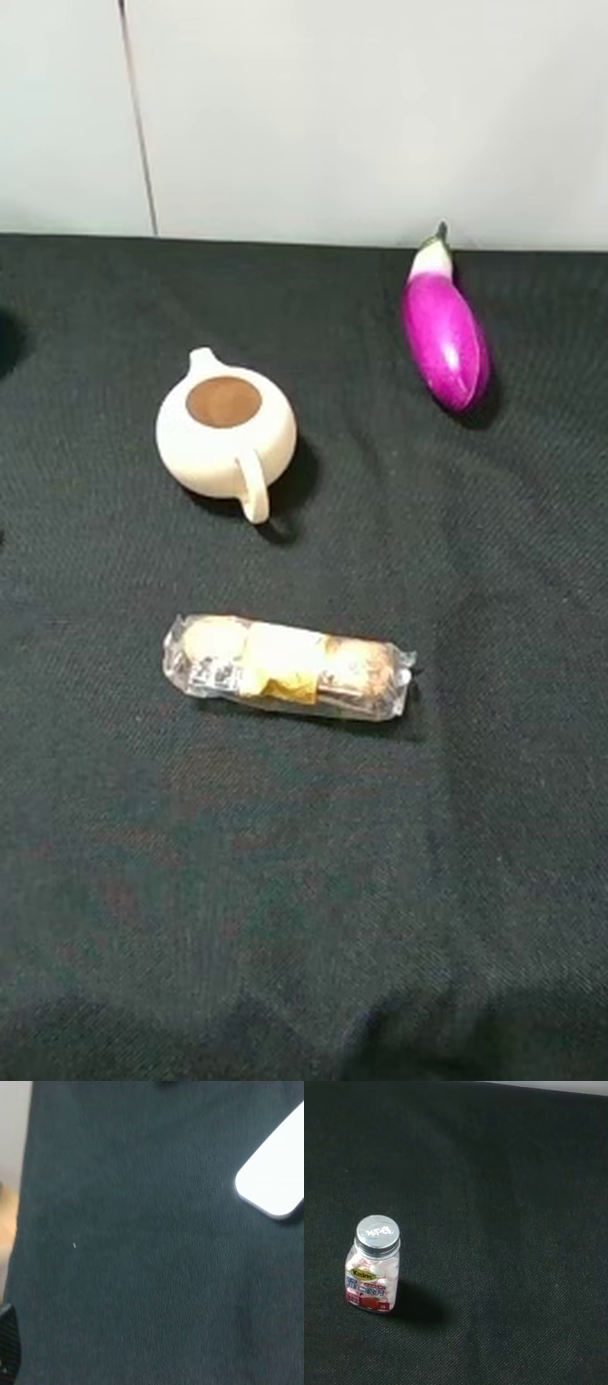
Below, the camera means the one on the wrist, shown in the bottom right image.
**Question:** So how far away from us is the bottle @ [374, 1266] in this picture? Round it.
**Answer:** Maybe 0.34 m.

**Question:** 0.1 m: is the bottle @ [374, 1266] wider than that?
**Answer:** no

